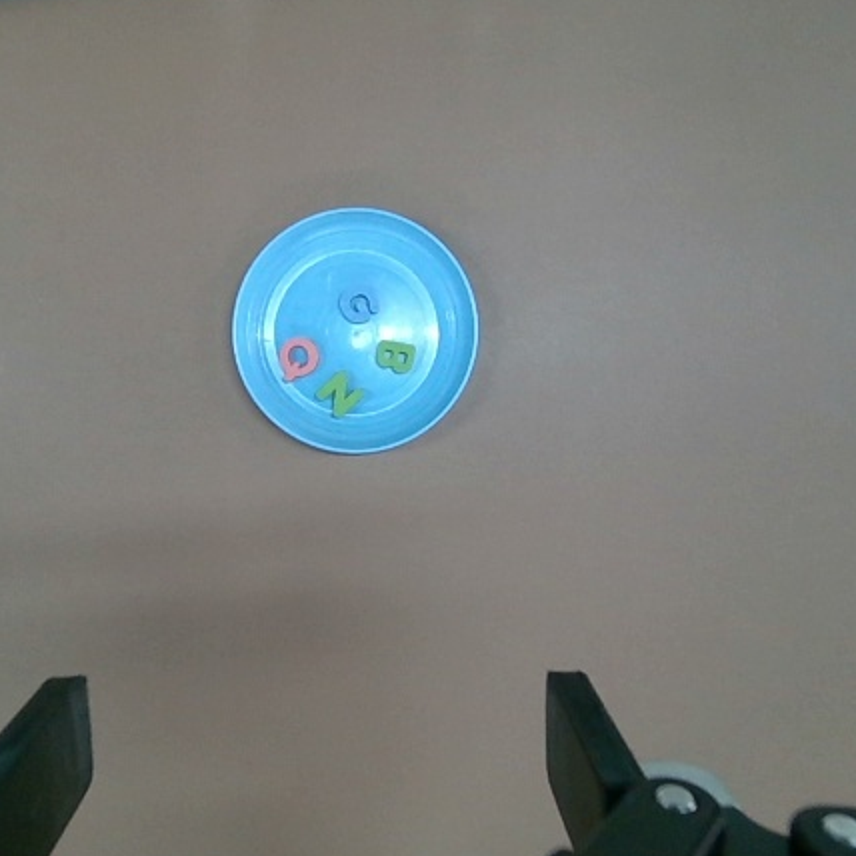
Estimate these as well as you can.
Q1. Is the blue plate located at (x=357, y=321) more than 0.09 m wide, edge to edge?
A1. yes

